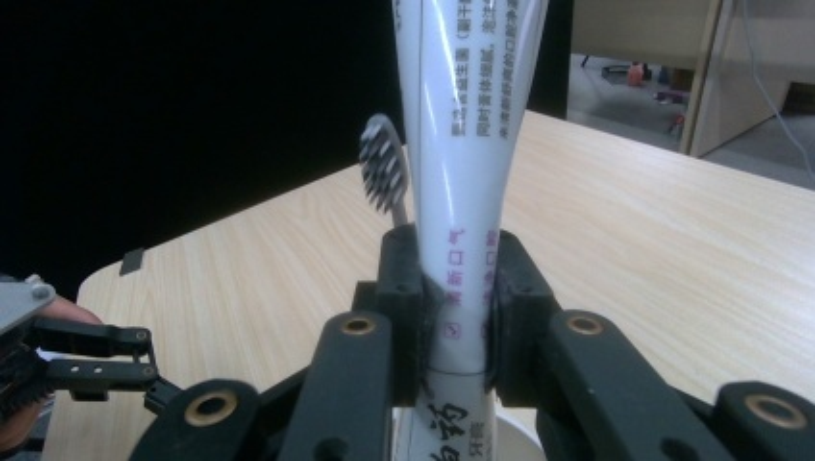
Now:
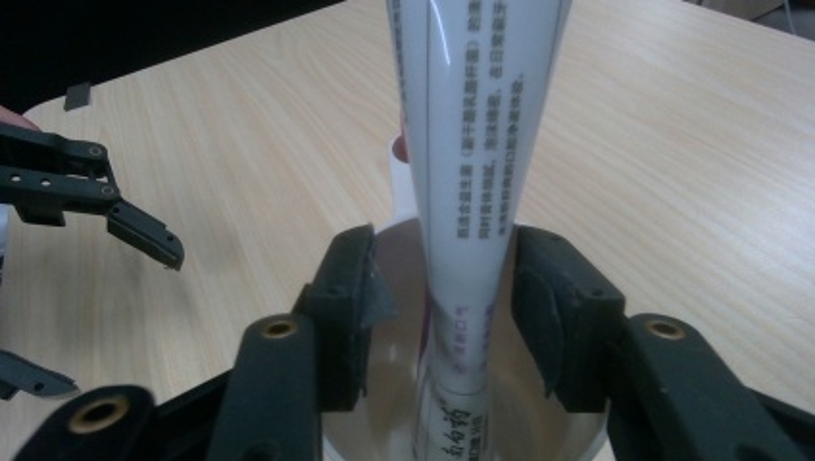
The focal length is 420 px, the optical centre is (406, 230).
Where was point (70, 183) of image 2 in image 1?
[117, 368]
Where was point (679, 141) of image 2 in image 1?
[672, 291]
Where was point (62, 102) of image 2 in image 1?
[118, 268]
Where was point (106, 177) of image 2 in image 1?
[148, 356]
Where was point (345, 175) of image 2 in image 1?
hidden
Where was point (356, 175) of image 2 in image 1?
hidden
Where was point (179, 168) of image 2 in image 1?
[211, 330]
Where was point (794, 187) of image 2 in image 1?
[793, 340]
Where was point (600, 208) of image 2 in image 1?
hidden
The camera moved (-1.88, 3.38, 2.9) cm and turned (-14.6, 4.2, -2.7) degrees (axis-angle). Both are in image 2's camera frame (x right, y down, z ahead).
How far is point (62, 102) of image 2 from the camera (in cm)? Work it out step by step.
In image 1: (118, 268)
Lens distortion: small
Corrected for the turn = (118, 268) rotated by (14.6, -4.2, 2.7) degrees = (67, 144)
Disparity in y = 144 - 102 = 42 px
Pixels from centre = 144 - 230 = -86 px
Depth = (focal length * move down - pixels from centre * move ahead) / disparity = (420 * 3.38 - (-86) * 2.9) / 42 = (1419.6 - (-249.4)) / 42 = 1669 / 42 = 39.7 cm
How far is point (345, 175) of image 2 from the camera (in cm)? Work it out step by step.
In image 1: hidden, so can't triangulate
Depth by eye ≈ 28.7 cm
